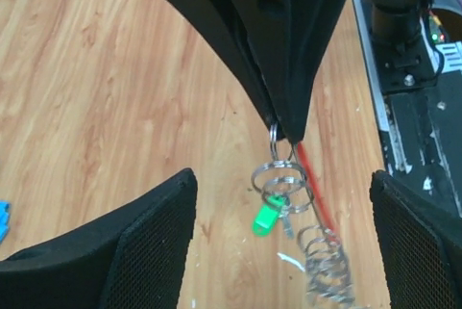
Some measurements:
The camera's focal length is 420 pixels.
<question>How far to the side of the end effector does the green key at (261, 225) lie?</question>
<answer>left: 2.4 cm</answer>
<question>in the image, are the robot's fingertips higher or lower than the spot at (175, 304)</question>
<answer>higher</answer>
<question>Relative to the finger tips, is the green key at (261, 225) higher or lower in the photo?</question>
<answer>lower</answer>
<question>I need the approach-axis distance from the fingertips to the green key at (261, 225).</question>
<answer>12.0 cm</answer>
